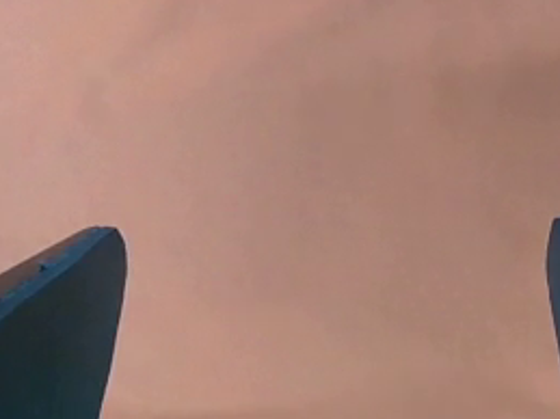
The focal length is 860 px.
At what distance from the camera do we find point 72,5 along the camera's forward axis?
0.958 feet

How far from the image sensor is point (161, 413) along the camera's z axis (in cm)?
33.1

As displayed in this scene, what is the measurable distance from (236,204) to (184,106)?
1.45 inches

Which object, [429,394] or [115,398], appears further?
[115,398]

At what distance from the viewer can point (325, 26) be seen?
0.857ft

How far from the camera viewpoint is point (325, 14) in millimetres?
260

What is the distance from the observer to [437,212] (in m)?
0.266

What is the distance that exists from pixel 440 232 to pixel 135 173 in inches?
4.26

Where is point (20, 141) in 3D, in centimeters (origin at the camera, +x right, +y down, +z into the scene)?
(-9.3, -2.5, 31.7)

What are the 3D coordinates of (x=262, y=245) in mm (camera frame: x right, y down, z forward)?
(-5, 12, 293)

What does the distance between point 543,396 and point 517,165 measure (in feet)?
0.251

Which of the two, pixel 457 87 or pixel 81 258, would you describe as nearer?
pixel 81 258

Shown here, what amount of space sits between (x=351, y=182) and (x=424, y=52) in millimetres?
49

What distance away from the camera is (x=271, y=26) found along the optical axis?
0.268 metres

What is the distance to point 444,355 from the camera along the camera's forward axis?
280 mm

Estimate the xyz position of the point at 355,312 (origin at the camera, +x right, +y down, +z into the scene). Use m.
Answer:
(0.026, 0.034, 0.288)

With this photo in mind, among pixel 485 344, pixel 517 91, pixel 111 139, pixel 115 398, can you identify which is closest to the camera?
pixel 517 91

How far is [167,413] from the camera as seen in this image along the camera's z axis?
1.084ft

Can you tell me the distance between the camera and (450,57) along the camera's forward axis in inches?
9.81

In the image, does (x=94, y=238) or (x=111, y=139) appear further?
(x=111, y=139)

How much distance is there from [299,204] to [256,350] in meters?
0.058

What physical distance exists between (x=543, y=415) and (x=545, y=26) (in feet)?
0.408

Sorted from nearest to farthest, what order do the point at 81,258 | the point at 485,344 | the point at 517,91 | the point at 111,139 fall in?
the point at 81,258
the point at 517,91
the point at 485,344
the point at 111,139
